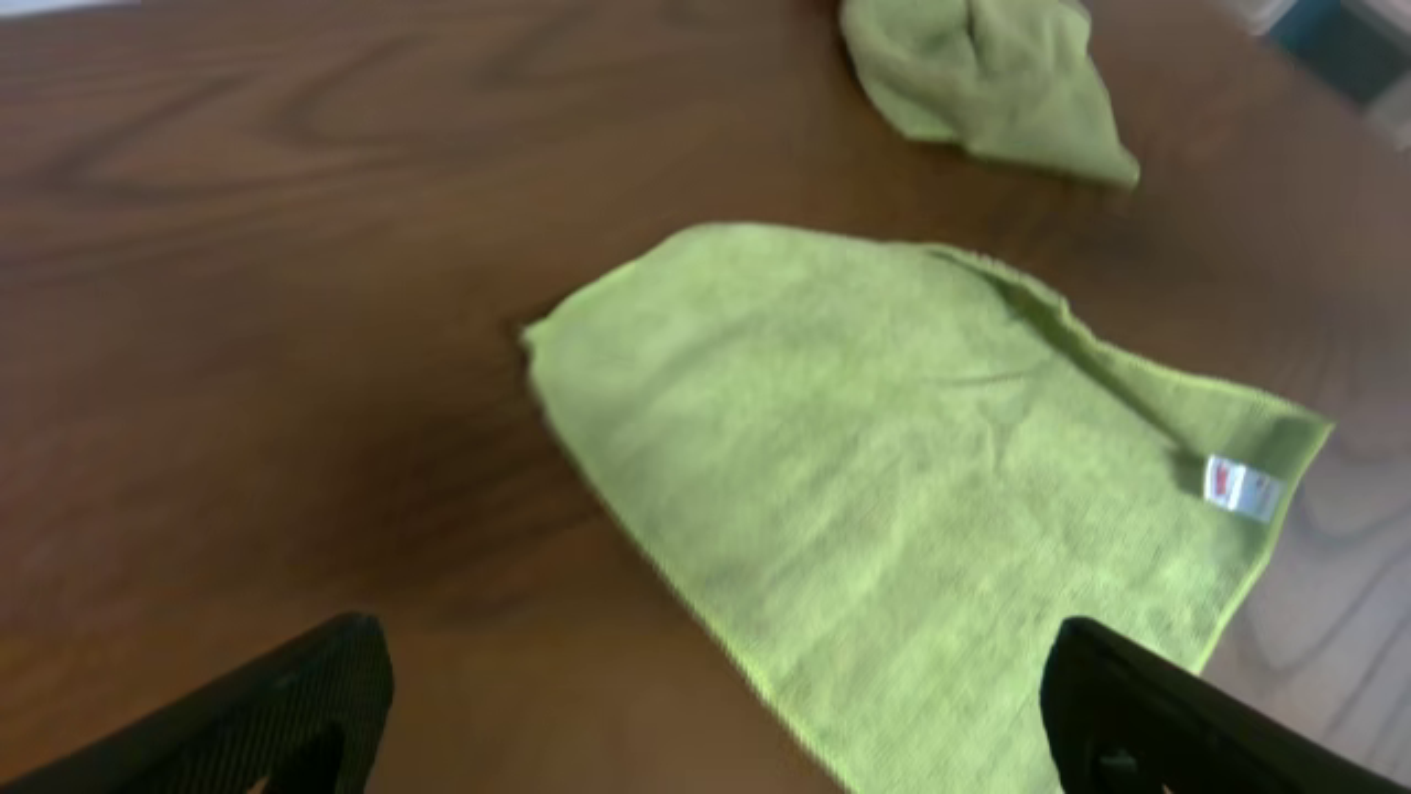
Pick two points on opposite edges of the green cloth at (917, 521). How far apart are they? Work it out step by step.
Real size ~ 33.2 cm
Opposite edges: (527, 333), (1202, 659)
Size in the image = sqrt((1202 - 527)**2 + (659 - 333)**2) = 750 px
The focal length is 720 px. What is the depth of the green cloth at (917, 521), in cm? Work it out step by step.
Depth = focal length * real size / size in the image = 720 * 33.2 / 750 = 31.9 cm
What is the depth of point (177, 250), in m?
0.29
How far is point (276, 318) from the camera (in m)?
0.28
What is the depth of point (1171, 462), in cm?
36.1
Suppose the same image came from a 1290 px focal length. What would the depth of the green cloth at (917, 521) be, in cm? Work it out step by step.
Depth = focal length * real size / size in the image = 1290 * 33.2 / 750 = 57.1 cm
